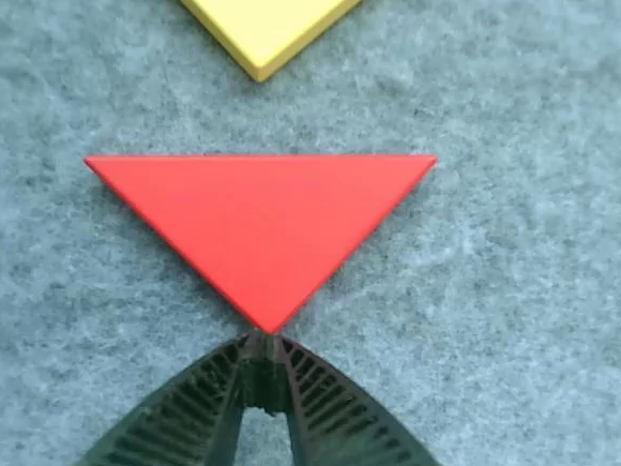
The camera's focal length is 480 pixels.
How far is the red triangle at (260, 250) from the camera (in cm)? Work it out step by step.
Actual span ~ 4.2 cm
Edge pixels: (260, 155), (260, 327)
Span in the image = 327 - 155 = 172 px
Distance from the camera = focal length * actual span / span in the image = 480 * 4.2 / 172 = 11.7 cm
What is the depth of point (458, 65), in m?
0.144
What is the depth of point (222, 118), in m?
0.137
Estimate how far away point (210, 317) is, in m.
0.131
